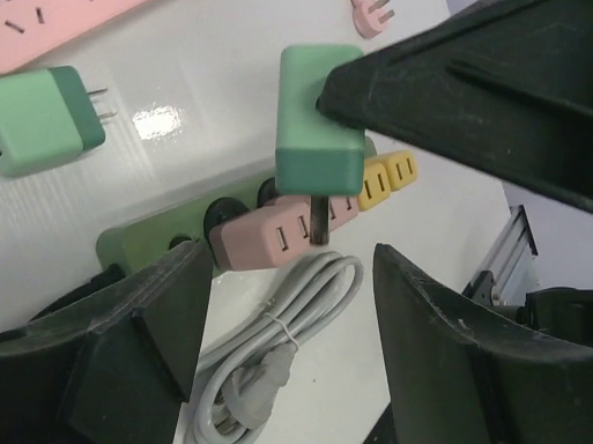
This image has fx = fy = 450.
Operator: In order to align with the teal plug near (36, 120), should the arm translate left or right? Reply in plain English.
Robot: For the teal plug near (36, 120), it's left.
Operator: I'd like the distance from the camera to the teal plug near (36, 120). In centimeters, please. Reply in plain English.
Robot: Depth: 20.0 cm.
